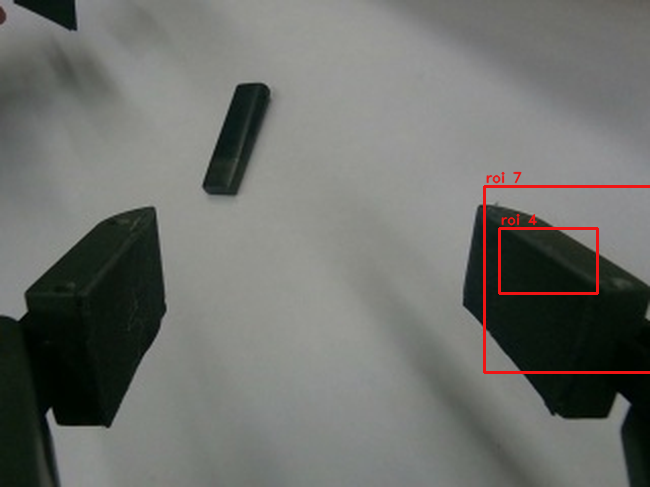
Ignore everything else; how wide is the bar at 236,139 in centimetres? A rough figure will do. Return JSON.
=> {"answer_cm": 2}
